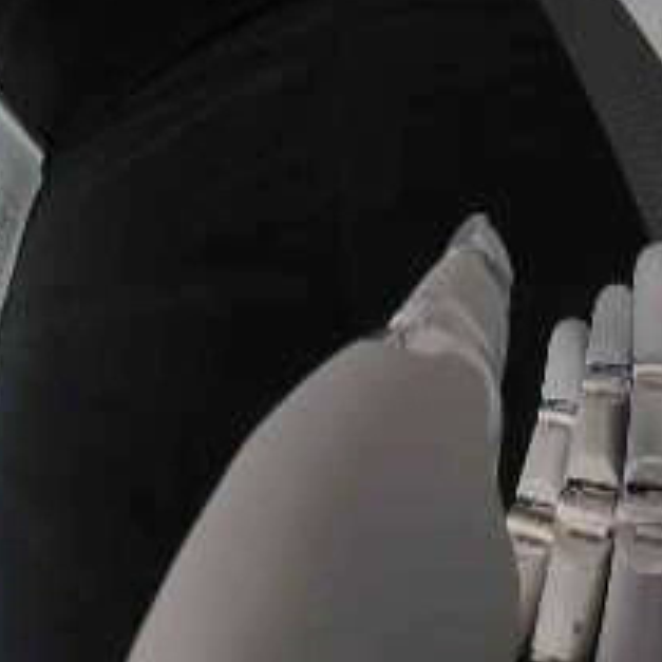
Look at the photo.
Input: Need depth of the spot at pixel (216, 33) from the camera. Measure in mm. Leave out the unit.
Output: 1609
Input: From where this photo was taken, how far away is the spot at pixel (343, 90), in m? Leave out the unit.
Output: 1.16
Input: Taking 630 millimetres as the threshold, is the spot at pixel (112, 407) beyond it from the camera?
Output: yep
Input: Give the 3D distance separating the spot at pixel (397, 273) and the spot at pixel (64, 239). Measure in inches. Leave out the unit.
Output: 50
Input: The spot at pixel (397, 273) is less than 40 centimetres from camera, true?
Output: nope
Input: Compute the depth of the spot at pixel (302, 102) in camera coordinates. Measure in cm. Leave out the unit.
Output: 120
